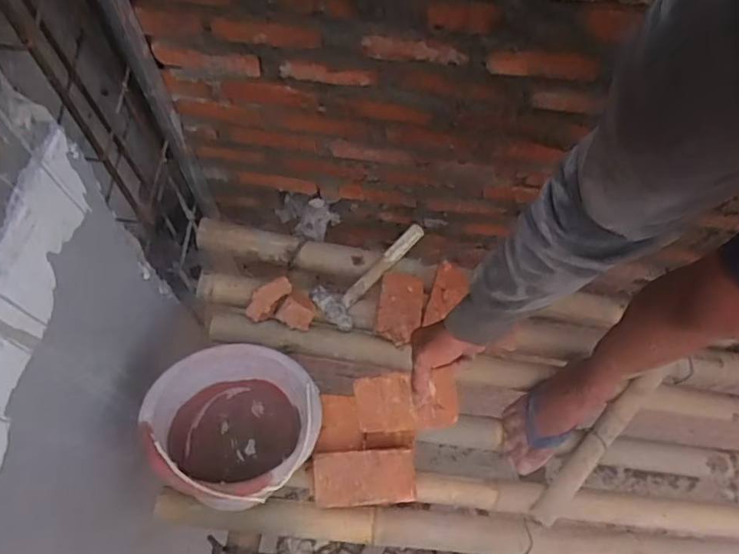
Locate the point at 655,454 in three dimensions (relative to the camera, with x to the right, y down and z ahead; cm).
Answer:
(50.0, 30.9, 96.4)

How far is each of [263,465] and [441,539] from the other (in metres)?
0.30

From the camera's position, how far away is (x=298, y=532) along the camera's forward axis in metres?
0.88

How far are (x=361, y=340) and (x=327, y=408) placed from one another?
15.4 centimetres

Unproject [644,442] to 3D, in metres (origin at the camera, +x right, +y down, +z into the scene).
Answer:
(0.483, 0.291, 0.972)

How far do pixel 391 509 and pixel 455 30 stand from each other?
0.71 metres

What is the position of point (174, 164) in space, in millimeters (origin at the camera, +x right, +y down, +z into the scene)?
(-356, -206, 1020)

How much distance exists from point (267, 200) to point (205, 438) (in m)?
0.49

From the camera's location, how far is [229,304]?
102.5 centimetres

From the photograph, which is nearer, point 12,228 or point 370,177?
point 12,228

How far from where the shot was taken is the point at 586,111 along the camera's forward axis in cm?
79.2

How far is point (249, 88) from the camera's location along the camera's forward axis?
2.817 ft

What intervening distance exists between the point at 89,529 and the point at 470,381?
66.2 cm

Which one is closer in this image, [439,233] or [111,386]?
[111,386]

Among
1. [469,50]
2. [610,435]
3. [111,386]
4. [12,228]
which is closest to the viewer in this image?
[12,228]

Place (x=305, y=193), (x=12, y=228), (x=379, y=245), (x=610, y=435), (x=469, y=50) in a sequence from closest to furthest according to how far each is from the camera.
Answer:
(x=12, y=228)
(x=469, y=50)
(x=610, y=435)
(x=305, y=193)
(x=379, y=245)

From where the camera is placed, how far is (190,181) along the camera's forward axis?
1073 millimetres

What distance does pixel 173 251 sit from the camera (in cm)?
122.3

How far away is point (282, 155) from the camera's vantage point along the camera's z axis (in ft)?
3.24

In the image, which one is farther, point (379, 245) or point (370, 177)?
point (379, 245)

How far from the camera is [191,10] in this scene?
74.4 cm

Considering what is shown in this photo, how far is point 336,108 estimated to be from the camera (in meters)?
0.87

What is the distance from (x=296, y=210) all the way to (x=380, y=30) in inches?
20.54
